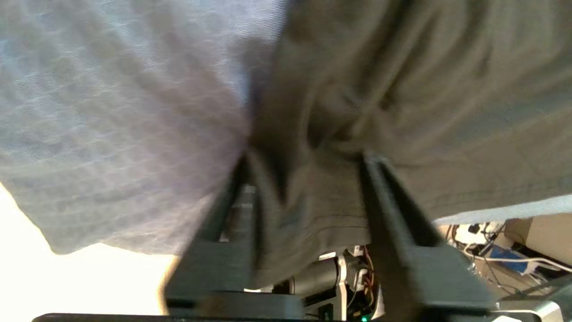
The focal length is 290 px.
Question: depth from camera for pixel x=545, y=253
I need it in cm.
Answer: The camera is 113.6 centimetres from pixel x=545, y=253.

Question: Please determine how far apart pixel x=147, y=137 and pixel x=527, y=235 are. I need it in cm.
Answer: I'd say 154.7 centimetres.

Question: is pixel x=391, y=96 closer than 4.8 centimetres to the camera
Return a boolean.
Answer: false

